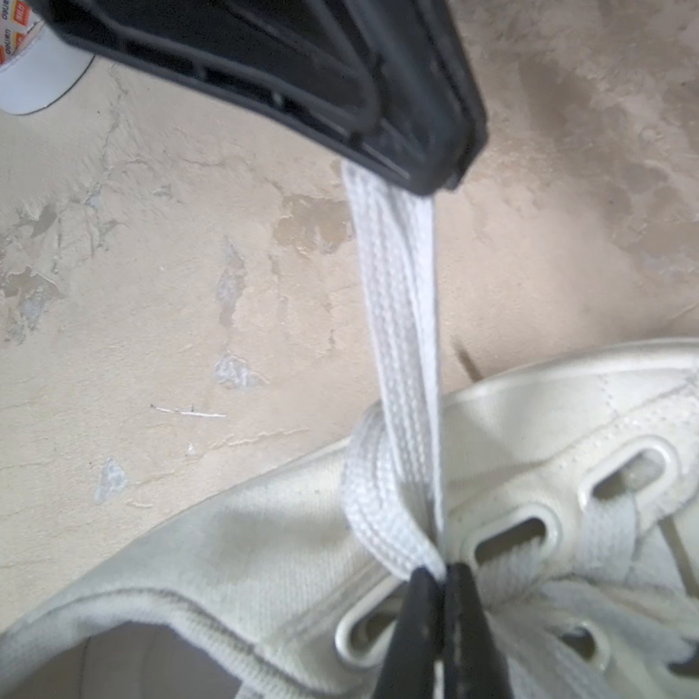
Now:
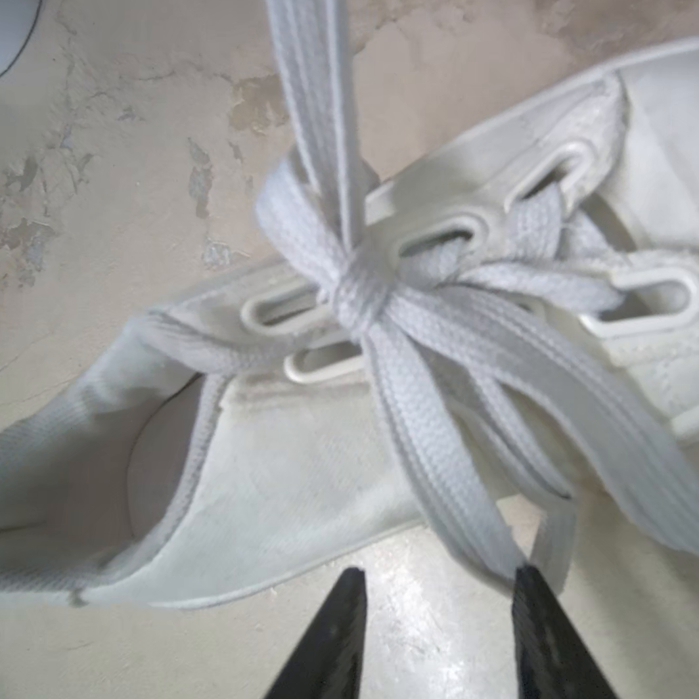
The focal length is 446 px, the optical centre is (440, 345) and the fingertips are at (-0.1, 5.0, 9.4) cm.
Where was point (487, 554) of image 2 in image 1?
out of view
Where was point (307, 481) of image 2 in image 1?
out of view
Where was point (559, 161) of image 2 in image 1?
[637, 456]
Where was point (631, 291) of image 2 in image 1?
out of view
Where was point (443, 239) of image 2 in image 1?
[520, 539]
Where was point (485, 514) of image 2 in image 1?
out of view
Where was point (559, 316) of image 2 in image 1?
[625, 657]
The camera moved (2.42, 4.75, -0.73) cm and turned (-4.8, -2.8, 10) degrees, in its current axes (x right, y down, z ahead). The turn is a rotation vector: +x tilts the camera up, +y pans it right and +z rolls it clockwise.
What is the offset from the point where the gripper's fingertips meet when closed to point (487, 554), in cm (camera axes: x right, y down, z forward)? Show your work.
Match in image 1: out of view, so can't triangulate
Estimated depth ≈ 9.5 cm
Right of the camera ≈ 1.0 cm
Down from the camera ≈ 4.2 cm
From the fingertips = (right, down, depth) − fingertips = (1.0, 4.2, 9.5) − (-0.1, 5.0, 9.4) = (1.1, -0.8, 0.1) cm
Between the fingers? yes
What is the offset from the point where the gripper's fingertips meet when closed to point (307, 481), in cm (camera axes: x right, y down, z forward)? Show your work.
Match in image 1: out of view, so can't triangulate
Estimated depth ≈ 9.6 cm
Right of the camera ≈ -2.9 cm
Down from the camera ≈ 2.7 cm
From the fingertips = (right, down, depth) − fingertips = (-2.9, 2.7, 9.6) − (-0.1, 5.0, 9.4) = (-2.8, -2.3, 0.2) cm
Between the fingers? no
